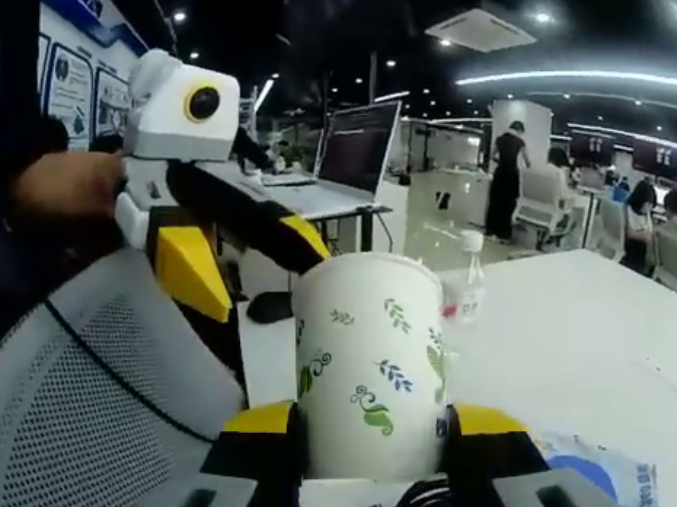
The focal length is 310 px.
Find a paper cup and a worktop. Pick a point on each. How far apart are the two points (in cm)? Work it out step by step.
Paper cup: pixel (370, 369), depth ≈ 9.4 cm
Worktop: pixel (632, 340), depth ≈ 43.8 cm
Offset across the image ≈ 52.5 cm
Depth offset = 43.8 - 9.4 = 34.4 cm
Straight-line distance = √(offset across the image² + depth offset²) = √(52.5² + 34.4²) = 62.8 cm
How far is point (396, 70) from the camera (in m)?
4.573
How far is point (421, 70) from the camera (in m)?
4.502
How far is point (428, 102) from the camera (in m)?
5.277
